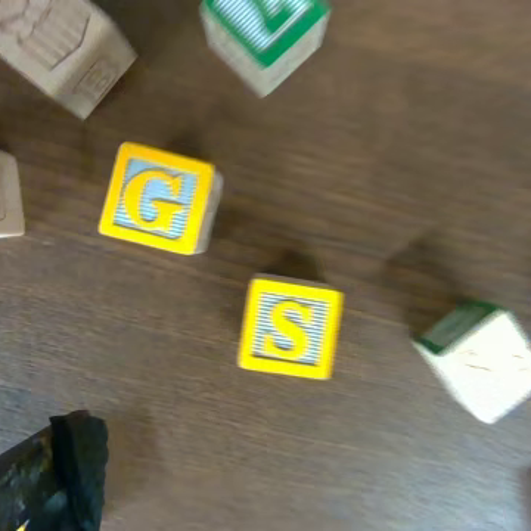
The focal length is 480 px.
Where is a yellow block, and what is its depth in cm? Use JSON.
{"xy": [292, 307], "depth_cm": 16.1}
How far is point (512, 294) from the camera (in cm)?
20.2
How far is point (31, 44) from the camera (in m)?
0.154
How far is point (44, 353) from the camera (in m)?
0.184
